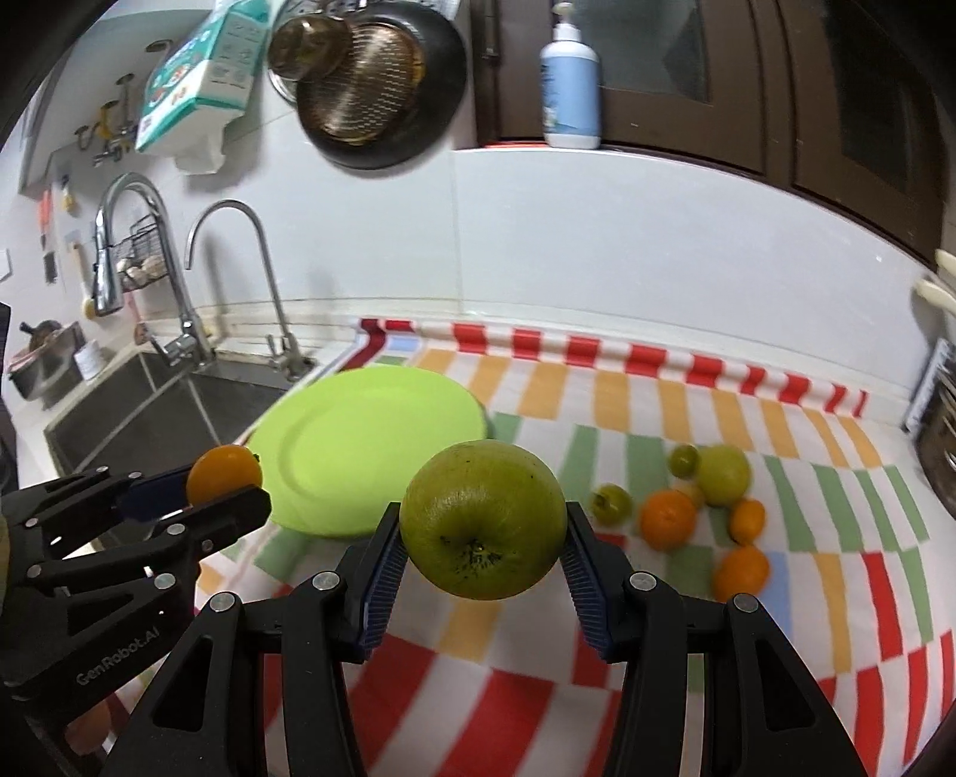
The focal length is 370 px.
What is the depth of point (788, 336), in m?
0.33
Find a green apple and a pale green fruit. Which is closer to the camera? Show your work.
Green apple: pixel (483, 519), depth ≈ 9.1 cm
Pale green fruit: pixel (723, 476), depth ≈ 22.5 cm
Compare the depths: 9.1 < 22.5
Closer: green apple
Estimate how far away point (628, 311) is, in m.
0.39
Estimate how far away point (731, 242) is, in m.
0.30
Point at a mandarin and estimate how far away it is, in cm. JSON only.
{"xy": [668, 519], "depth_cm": 20.9}
